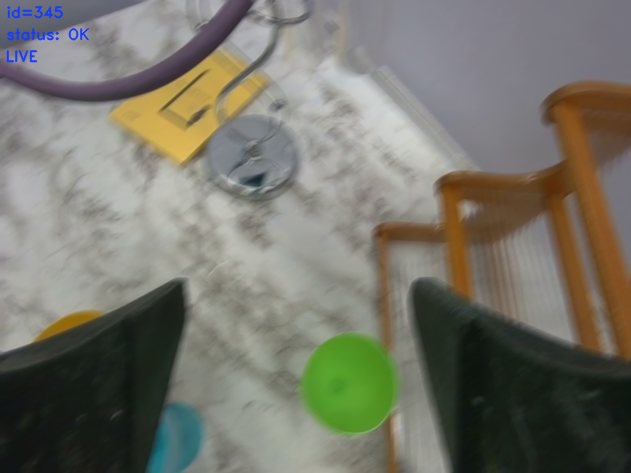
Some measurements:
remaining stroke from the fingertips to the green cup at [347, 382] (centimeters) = 7
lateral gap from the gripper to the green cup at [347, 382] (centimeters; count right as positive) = 4
